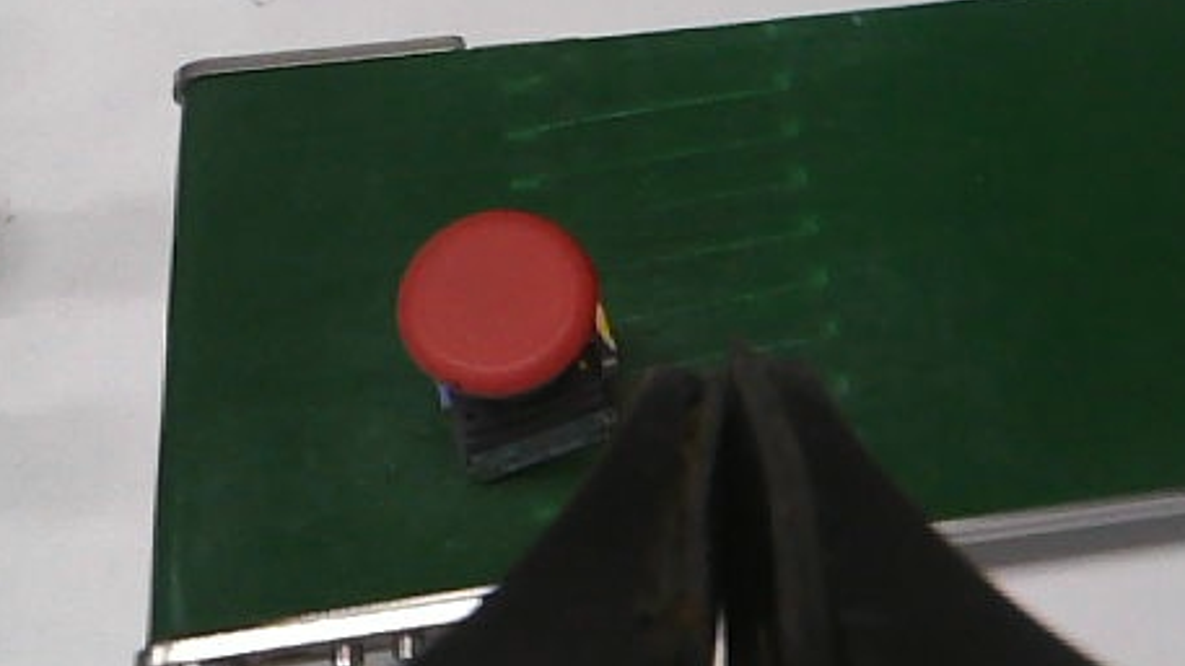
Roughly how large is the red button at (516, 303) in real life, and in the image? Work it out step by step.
Physical span ≈ 4.1 cm
Edges: (398, 303), (595, 303)
Apparent span = 595 − 398 = 197 px
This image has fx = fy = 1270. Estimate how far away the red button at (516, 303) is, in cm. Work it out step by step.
Depth = focal length × physical span ÷ apparent span = 1270 × 4.1 ÷ 197 = 26.4 cm
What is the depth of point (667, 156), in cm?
34.5
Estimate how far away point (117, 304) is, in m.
0.39
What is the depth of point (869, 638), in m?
0.07
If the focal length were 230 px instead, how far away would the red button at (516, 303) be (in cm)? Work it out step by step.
Depth = focal length × physical span ÷ apparent span = 230 × 4.1 ÷ 197 = 4.8 cm
